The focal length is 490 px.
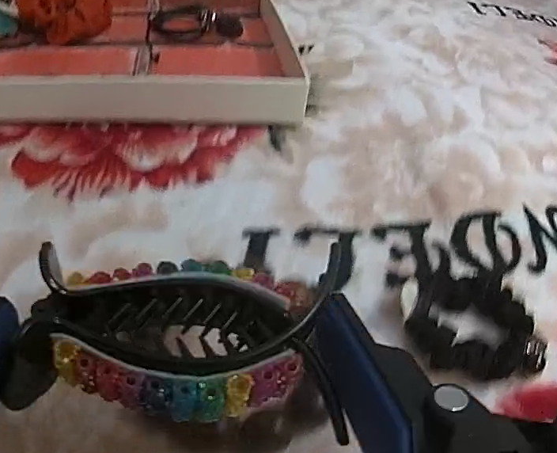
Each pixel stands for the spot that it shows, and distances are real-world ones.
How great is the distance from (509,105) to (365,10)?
0.210 metres

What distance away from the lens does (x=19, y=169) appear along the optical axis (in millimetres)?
270

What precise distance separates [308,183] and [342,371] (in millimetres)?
205

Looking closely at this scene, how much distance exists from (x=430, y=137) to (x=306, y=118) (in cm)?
9.3

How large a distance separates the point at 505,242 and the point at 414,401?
21.9 cm

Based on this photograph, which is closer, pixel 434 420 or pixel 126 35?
pixel 434 420

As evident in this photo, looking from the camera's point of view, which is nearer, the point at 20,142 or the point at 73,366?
the point at 73,366

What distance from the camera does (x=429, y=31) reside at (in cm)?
49.0

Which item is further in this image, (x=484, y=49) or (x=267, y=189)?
(x=484, y=49)

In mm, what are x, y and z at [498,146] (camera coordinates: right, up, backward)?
(169, 54, -340)

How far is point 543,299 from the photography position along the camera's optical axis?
23.5cm

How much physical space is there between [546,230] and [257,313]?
9.30 inches

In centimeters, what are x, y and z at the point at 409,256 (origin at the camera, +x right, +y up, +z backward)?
(7.0, -1.7, -25.5)

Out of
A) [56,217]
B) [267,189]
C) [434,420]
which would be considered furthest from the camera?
[267,189]

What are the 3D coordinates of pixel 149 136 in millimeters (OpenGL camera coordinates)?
(-85, 60, -315)

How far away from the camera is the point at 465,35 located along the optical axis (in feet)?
1.665

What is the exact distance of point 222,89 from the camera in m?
0.312

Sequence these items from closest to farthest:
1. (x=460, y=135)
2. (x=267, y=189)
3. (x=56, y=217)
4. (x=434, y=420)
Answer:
(x=434, y=420), (x=56, y=217), (x=267, y=189), (x=460, y=135)

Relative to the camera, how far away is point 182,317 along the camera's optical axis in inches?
4.34

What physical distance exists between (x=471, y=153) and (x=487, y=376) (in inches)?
7.27

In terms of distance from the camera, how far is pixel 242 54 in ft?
1.364

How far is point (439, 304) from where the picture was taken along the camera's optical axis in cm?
22.9

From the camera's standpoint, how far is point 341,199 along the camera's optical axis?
0.288 metres
